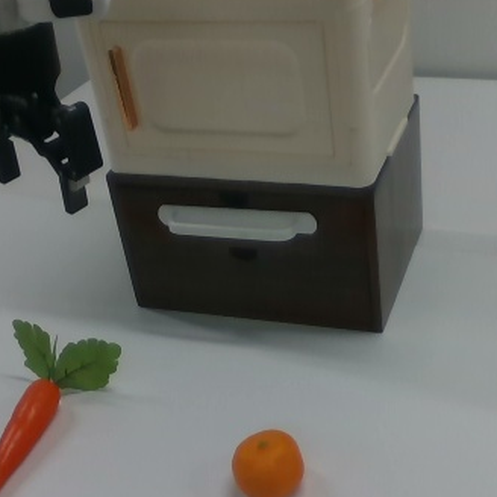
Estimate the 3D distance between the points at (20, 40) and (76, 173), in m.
0.115
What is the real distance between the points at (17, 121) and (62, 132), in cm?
4.9
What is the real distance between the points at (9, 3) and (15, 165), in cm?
20.0
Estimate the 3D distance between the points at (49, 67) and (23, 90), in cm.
2.9
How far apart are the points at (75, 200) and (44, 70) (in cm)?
11.6
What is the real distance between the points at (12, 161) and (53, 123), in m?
0.096
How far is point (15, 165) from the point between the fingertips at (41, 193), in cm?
4.5
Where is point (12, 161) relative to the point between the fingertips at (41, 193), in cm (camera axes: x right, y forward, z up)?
-3.1, 1.7, 3.1
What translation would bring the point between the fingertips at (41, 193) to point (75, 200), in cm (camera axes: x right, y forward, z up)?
3.8, -4.1, -1.0
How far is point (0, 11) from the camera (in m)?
0.697
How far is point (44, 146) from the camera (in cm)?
77.2
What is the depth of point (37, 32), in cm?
73.3
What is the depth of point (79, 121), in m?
0.753
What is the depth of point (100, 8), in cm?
71.8
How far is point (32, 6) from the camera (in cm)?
70.2
